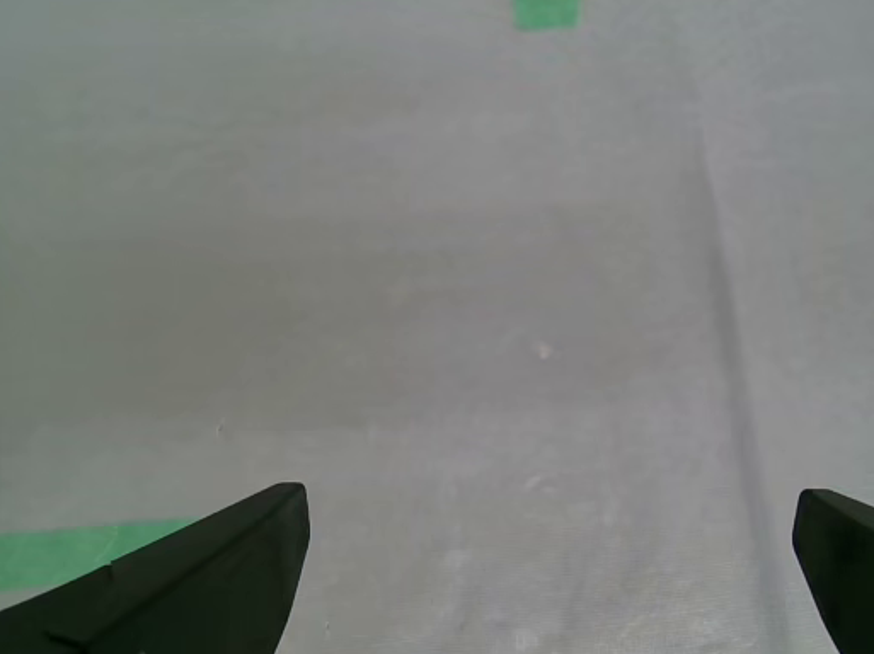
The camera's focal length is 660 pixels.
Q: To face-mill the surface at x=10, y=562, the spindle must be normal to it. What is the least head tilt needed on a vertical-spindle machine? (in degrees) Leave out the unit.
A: 0
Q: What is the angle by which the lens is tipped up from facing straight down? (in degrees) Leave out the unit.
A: 18
